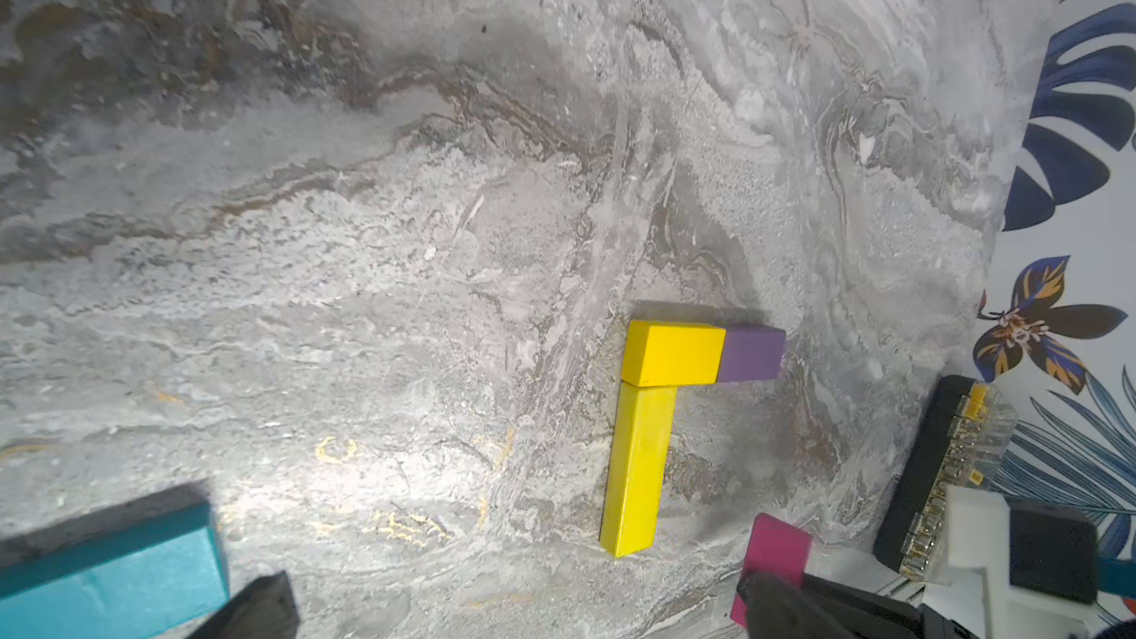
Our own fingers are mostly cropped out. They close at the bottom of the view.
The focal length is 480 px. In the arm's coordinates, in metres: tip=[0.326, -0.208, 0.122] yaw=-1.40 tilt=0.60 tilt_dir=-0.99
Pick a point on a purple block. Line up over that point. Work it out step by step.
Purple block: pixel (754, 344)
Spot straight below the gripper: (368, 412)
Offset right in the image: about 0.217 m
Offset up in the image: about -0.001 m
Image right, in the arm's axes = (cos(yaw), sin(yaw)) = (cos(-1.40), sin(-1.40)) = (0.170, -0.985)
Image up, in the arm's axes = (-sin(yaw), cos(yaw)) = (0.985, 0.170)
Move = offset right * image right + offset up * image up = 0.217 * (0.170, -0.985) + (-0.001) * (0.985, 0.170) = (0.036, -0.214) m
New position = tip + move = (0.326, -0.208) + (0.036, -0.214) = (0.362, -0.422) m
Distance to move = sqrt(0.036^2 + (-0.214)^2) = 0.217 m
Lined up before the move (within 0.02 m)? 0.217 >= 0.02, so no
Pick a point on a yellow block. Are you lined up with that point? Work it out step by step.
Yellow block: pixel (643, 404)
Spot straight below the gripper: (368, 412)
Offset right in the image: about 0.132 m
Offset up in the image: about -0.019 m
Image right, in the arm's axes = (cos(yaw), sin(yaw)) = (cos(-1.40), sin(-1.40)) = (0.170, -0.985)
Image up, in the arm's axes = (-sin(yaw), cos(yaw)) = (0.985, 0.170)
Move = offset right * image right + offset up * image up = 0.132 * (0.170, -0.985) + (-0.019) * (0.985, 0.170) = (0.004, -0.133) m
New position = tip + move = (0.326, -0.208) + (0.004, -0.133) = (0.330, -0.341) m
Distance to move = sqrt(0.004^2 + (-0.133)^2) = 0.133 m
Lined up (within 0.02 m)? 0.133 >= 0.02, so no
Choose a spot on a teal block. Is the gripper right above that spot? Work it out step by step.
Teal block: pixel (48, 614)
Spot straight below the gripper: (368, 412)
Offset right in the image: about -0.094 m
Offset up in the image: about -0.032 m
Image right, in the arm's axes = (cos(yaw), sin(yaw)) = (cos(-1.40), sin(-1.40)) = (0.170, -0.985)
Image up, in the arm's axes = (-sin(yaw), cos(yaw)) = (0.985, 0.170)
Move = offset right * image right + offset up * image up = -0.094 * (0.170, -0.985) + (-0.032) * (0.985, 0.170) = (-0.048, 0.087) m
New position = tip + move = (0.326, -0.208) + (-0.048, 0.087) = (0.278, -0.121) m
Distance to move = sqrt((-0.048)^2 + 0.087^2) = 0.099 m
Lined up (within 0.02 m)? 0.099 >= 0.02, so no
